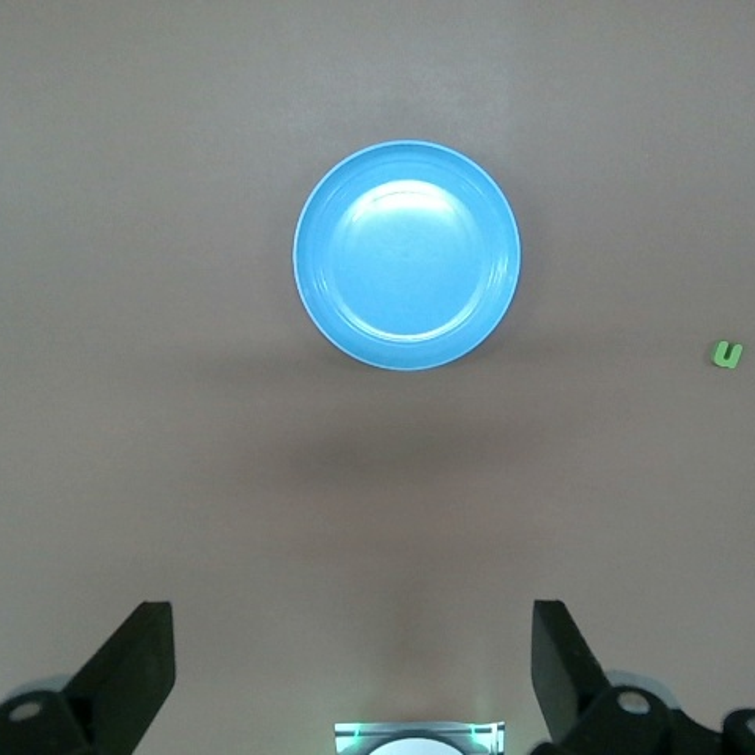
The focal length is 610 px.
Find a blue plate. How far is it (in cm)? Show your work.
Position in the image: (408, 247)
Opposite edges: (407, 142), (407, 368)
Size in the image = 368 − 142 = 226 px
Actual size ≈ 19.4 cm
Distance from the camera = focal length × actual size ÷ size in the image = 610 × 19.4 ÷ 226 = 52.4 cm
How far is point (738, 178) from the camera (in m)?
0.532
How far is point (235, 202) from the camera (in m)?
0.538
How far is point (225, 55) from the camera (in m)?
0.506
